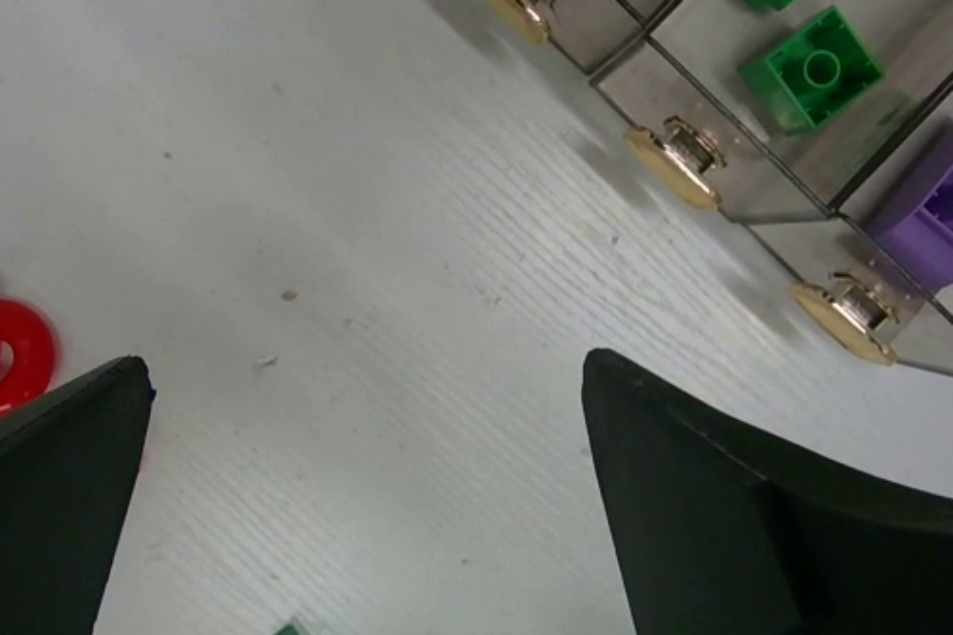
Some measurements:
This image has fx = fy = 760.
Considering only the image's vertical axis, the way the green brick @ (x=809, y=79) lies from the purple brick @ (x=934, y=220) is up.
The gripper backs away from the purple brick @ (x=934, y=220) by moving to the left.
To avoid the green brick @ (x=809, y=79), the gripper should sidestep left.
